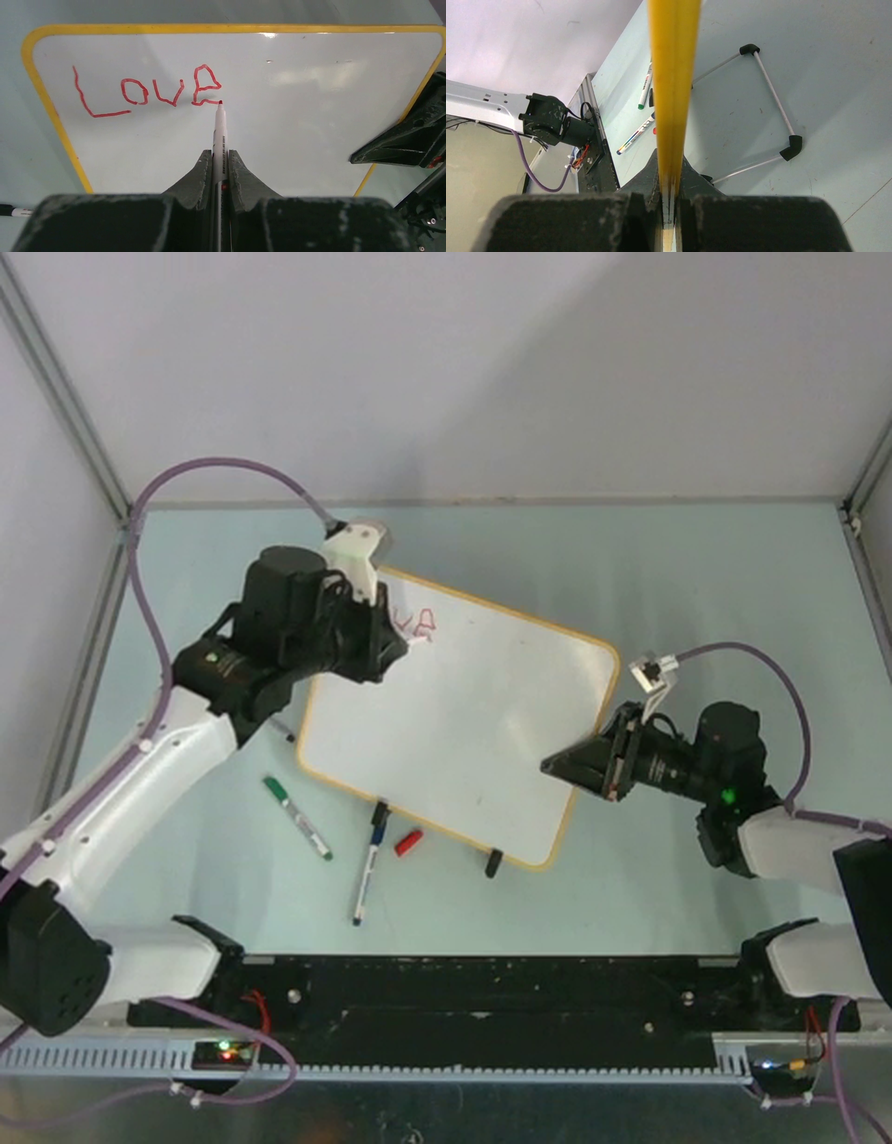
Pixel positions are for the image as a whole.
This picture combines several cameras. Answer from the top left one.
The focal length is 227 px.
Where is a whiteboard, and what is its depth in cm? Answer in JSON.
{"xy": [315, 132], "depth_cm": 24.5}
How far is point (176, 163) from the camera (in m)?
0.232
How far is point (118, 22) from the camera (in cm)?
37.2
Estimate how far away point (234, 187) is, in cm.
8.5
